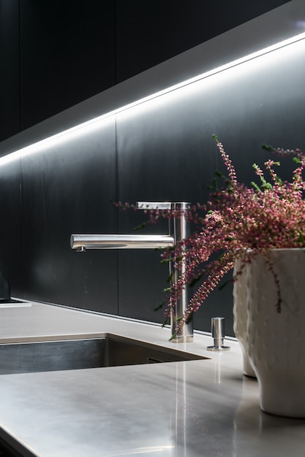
- For the white ceramic vase at (241,316) and the faucet lever handle at (153,205), whose distance to the camera is larger?
- the faucet lever handle
- From the image, estimate how long the white ceramic vase at (241,316) really is.
- 0.18 m
- For a two-finger grasp, how wide is the chrome faucet at (152,244)?
- 0.22 m
- distance the chrome faucet at (152,244) and the faucet lever handle at (153,205)
- 0.10 m
